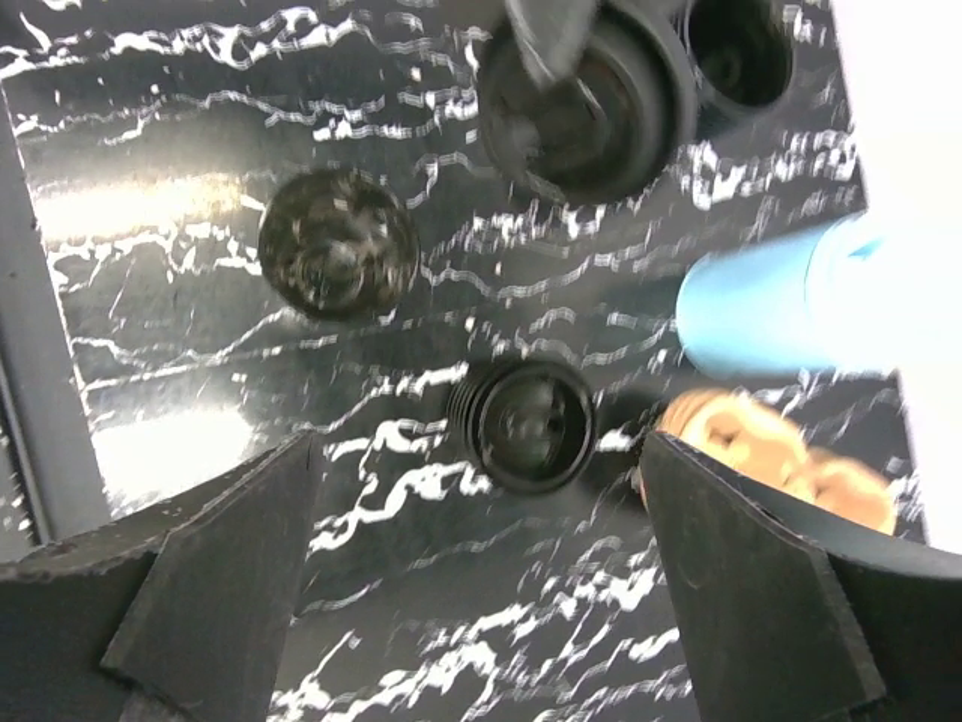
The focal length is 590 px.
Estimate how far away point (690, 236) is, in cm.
51.6
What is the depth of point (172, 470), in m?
0.376
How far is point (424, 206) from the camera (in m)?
0.435
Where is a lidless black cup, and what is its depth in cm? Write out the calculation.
Pixel: (522, 417)
Edge pixels: (519, 362), (525, 492)
Span in pixels = √((525 − 519)² + (492 − 362)²) = 130 px
Real span ≈ 8.3 cm
Depth = focal length × real span / span in pixels = 590 × 8.3 / 130 = 37.7 cm
